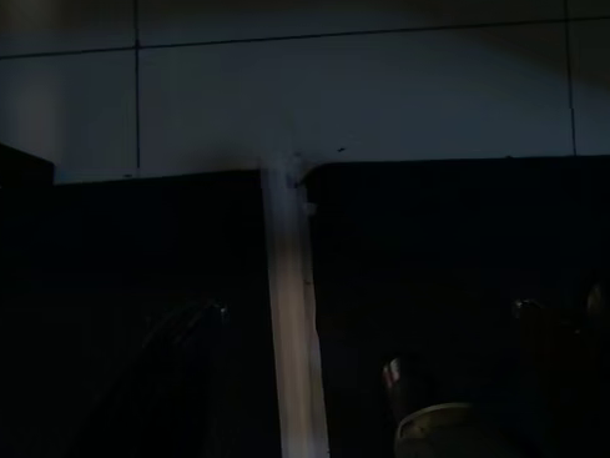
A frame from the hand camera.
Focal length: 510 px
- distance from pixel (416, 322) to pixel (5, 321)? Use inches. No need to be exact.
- Approximately 22 in.
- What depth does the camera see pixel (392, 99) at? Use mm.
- Approximately 673 mm.
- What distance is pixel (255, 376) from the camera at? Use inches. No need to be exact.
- Approximately 26 in.
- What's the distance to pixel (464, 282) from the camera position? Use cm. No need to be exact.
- Approximately 64 cm.
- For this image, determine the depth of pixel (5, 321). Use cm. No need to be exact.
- Approximately 70 cm.
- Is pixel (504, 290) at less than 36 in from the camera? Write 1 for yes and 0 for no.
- 1
